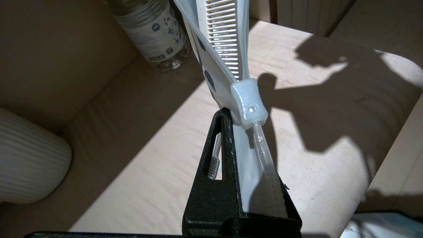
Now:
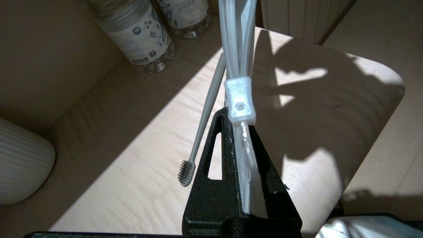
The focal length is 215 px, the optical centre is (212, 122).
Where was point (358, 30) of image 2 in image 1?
[359, 29]
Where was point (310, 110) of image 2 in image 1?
[333, 103]
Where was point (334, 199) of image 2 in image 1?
[362, 191]
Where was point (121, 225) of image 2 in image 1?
[145, 222]
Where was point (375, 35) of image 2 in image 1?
[376, 34]
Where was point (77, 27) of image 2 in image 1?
[93, 24]
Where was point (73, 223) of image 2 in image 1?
[95, 222]
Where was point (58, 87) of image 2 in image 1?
[73, 86]
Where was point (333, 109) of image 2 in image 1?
[357, 102]
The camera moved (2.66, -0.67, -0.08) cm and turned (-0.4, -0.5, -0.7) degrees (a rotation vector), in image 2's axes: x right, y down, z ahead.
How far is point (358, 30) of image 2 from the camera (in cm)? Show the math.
Same point in image 1: (359, 29)
Lens distortion: small
Corrected for the turn = (359, 29) rotated by (0.4, 0.5, 0.7) degrees = (363, 28)
Disparity in x = 363 - 358 = 5 px, too small to triangulate
Depth ≈ 124.6 cm
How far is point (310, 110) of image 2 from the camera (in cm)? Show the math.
Same point in image 1: (333, 103)
Lens distortion: small
Corrected for the turn = (333, 103) rotated by (0.4, 0.5, 0.7) degrees = (336, 103)
Disparity in x = 336 - 310 = 26 px
Pixels from centre = 336 - 212 = 124 px
Depth = (focal length · move right - pixels from centre · move ahead) / disparity = (215 · 2.66 - 124 · (-0.08)) / 26 = (571.9 - (-9.92)) / 26 = 581.82 / 26 = 22.4 cm
